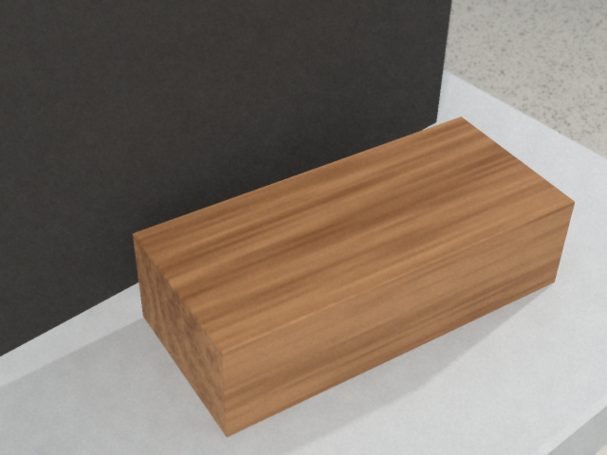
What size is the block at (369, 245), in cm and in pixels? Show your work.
Physical span ≈ 12.8 cm
Edges: (163, 343), (531, 169)
Span in pixels = sqrt((531 - 163)^2 + (343 - 169)^2) = 407 px
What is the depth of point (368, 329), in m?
0.27
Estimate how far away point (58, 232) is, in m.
0.28
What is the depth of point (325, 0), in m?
0.31
